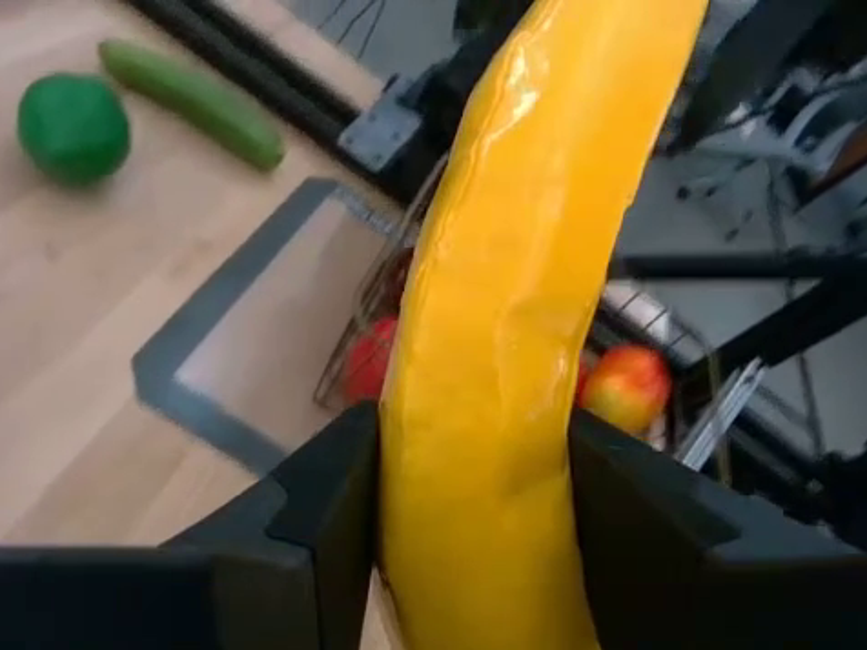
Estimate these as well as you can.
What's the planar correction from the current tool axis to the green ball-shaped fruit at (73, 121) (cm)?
22.5 cm to the left; 5.5 cm up

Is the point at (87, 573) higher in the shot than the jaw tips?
no

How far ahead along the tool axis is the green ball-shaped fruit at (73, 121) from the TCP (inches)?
11.8 in

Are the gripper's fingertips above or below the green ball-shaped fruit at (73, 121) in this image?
below

